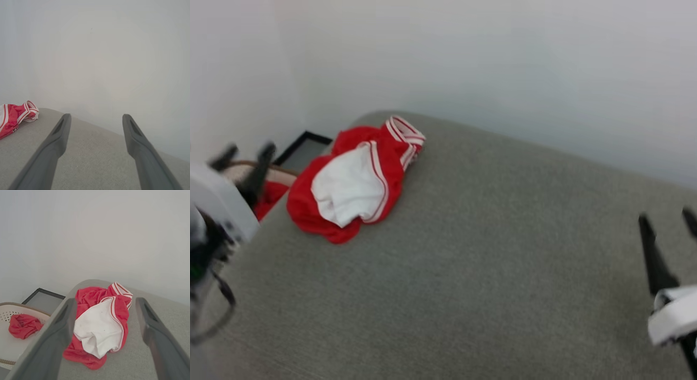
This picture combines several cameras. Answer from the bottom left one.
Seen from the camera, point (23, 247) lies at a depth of 73.6 centimeters.
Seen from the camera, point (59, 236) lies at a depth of 71.3 centimeters.
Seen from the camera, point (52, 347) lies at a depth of 7.0 centimeters.
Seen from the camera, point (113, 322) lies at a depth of 35.5 centimeters.
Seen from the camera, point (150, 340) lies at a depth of 7.5 centimeters.
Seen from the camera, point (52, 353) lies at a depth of 6.8 centimeters.
